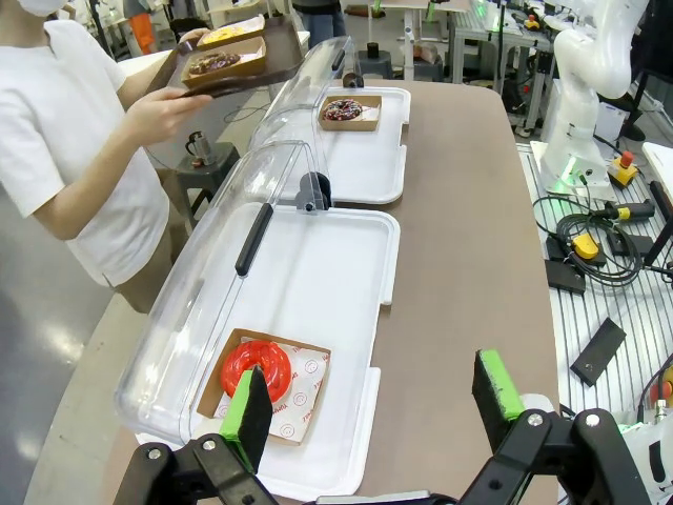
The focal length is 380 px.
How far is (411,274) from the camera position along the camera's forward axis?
1.911 feet

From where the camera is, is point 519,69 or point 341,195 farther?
point 519,69

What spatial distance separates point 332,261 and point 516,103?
2.462m

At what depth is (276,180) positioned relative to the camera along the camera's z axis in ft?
1.557

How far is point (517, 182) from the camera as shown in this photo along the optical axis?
70.2cm

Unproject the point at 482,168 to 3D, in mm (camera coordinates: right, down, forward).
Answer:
(302, -183, 734)

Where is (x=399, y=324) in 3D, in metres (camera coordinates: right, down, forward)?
(0.090, 0.095, 0.530)

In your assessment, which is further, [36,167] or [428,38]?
[428,38]

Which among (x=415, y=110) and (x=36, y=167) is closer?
(x=36, y=167)

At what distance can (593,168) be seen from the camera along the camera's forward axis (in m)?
0.834

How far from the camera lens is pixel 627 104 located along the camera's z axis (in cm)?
174.5

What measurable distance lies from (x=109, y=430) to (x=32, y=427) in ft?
1.679

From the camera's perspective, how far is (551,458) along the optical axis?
0.280ft

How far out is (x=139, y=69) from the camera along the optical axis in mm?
1497

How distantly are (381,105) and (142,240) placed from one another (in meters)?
0.640

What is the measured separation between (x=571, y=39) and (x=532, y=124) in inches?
71.12

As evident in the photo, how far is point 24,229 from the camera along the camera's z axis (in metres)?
2.159
